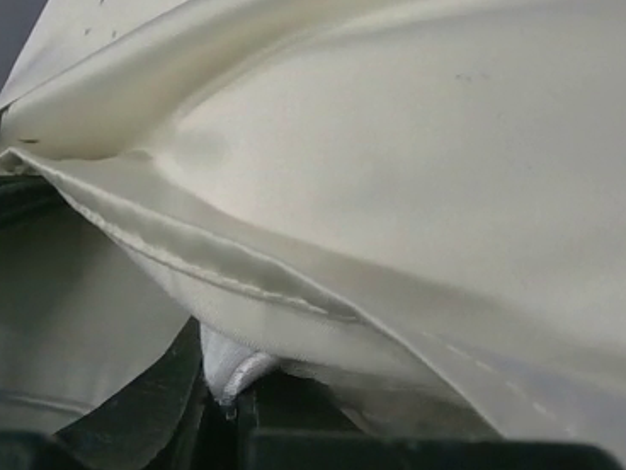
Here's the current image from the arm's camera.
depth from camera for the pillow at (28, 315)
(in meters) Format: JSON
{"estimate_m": 0.149}
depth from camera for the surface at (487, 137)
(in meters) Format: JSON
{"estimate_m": 0.118}
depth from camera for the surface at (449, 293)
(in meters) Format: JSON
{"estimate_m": 0.109}
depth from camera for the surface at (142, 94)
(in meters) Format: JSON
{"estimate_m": 0.141}
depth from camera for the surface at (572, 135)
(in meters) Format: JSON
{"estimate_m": 0.117}
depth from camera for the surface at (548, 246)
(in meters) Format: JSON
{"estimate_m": 0.111}
